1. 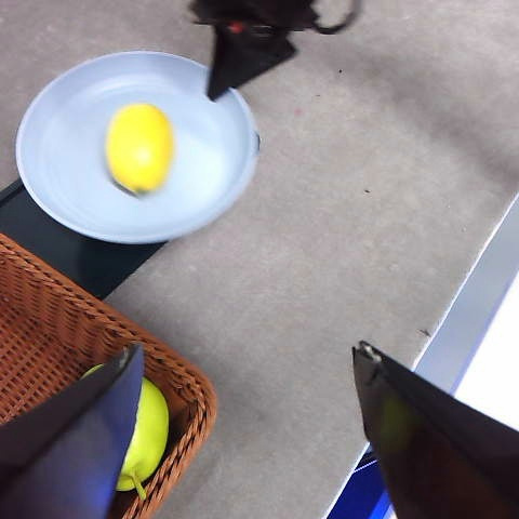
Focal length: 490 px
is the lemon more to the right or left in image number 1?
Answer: left
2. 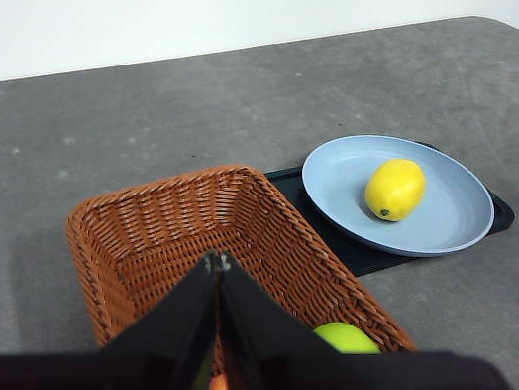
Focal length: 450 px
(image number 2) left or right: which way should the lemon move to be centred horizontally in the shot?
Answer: left
